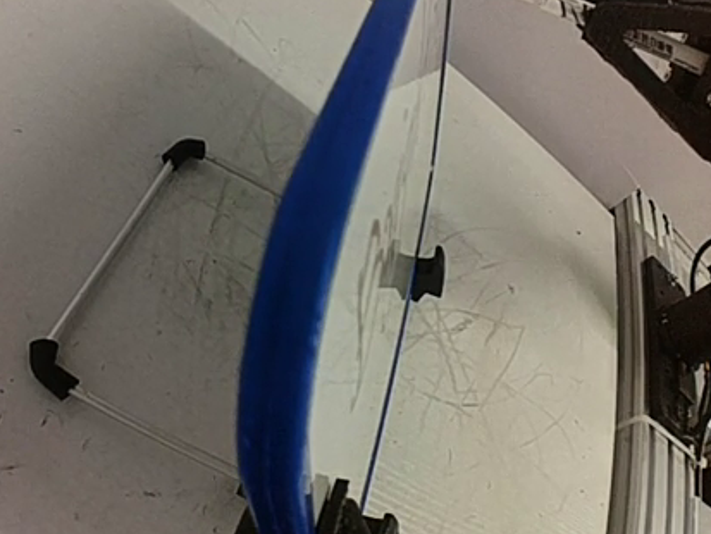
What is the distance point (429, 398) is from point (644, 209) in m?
0.422

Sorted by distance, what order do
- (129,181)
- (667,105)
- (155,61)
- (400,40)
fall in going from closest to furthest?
(400,40) < (667,105) < (129,181) < (155,61)

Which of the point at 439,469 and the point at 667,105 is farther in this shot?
the point at 439,469

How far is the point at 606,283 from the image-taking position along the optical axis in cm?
50.9

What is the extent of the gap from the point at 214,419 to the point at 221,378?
0.020 meters

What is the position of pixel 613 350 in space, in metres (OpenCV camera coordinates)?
(0.217, 0.072, 0.460)

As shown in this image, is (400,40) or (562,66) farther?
(562,66)

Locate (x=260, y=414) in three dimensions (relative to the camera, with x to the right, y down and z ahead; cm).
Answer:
(-0.7, 1.2, 4.5)

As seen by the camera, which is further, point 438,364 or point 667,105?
point 438,364

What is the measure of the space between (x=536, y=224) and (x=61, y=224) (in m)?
0.375

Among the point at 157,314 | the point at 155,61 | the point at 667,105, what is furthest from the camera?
the point at 155,61

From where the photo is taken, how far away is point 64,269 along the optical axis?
0.763 ft

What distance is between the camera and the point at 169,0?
361 mm

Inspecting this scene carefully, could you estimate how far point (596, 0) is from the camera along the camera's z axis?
211mm

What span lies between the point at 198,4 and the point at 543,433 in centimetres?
37.6

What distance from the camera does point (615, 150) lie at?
0.585 metres

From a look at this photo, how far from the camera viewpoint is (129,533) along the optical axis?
0.197 m

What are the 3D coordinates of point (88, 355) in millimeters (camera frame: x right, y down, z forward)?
(-109, 38, 222)

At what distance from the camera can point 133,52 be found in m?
0.317

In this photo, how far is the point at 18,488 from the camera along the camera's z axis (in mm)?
180

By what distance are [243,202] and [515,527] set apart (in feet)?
0.787

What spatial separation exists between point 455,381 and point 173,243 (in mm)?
178

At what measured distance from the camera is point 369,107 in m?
0.057
